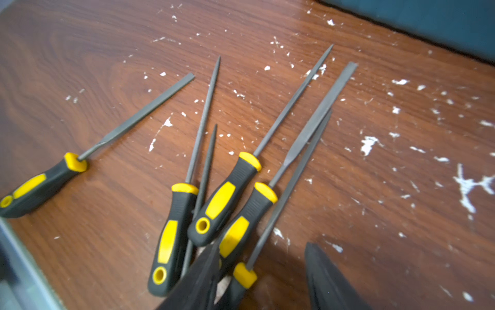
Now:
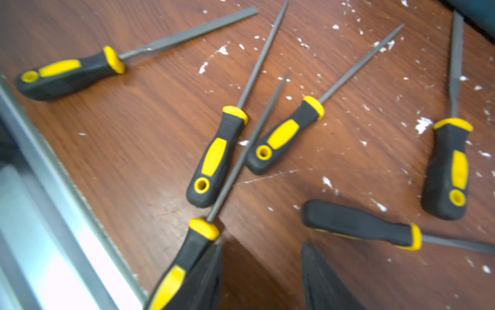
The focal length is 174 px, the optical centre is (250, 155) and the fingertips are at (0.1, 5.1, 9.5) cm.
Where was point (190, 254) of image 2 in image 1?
out of view
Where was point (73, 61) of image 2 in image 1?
[40, 176]
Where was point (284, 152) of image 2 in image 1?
[224, 217]
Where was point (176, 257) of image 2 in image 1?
out of view
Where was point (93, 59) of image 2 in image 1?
[56, 169]
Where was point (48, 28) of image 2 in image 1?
[26, 145]
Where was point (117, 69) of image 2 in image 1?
[78, 169]
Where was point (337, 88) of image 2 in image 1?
[273, 131]
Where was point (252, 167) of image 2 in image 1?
[195, 242]
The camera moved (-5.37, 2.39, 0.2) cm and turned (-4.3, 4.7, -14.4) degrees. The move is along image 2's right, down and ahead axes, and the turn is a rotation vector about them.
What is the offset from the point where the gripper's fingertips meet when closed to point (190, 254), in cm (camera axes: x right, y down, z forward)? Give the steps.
Same point in image 1: out of view, so can't triangulate
Depth ≈ 9.4 cm
Right of the camera ≈ -3.3 cm
Down from the camera ≈ 5.0 cm
Offset = (right, down, depth) - fingertips = (-3.3, 5.0, 9.4) - (0.1, 5.1, 9.5) = (-3.4, -0.1, -0.1) cm
Between the fingers? maybe
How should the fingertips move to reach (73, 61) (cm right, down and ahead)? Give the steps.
Same point in image 1: (40, 176)
Lens distortion: small
Without the rotation = (40, 176) rotated by (4.3, -4.7, 14.4) degrees = (3, 104)
Disparity in x = 3 - 73 = -70 px
Pixels from centre = 3 - 250 = -247 px
Depth = (focal length · move right - pixels from centre · move ahead) / disparity = (174 · (-5.37) - (-247) · 0.2) / (-70) = (-934.38 - (-49.4)) / (-70) = -884.98 / (-70) = 12.6 cm
Right of the camera ≈ -12.9 cm
Down from the camera ≈ -6.3 cm
Offset = (right, down, depth) - fingertips = (-12.9, -6.3, 12.6) - (0.1, 5.1, 9.5) = (-13.0, -11.4, 3.1) cm
Between the fingers? no
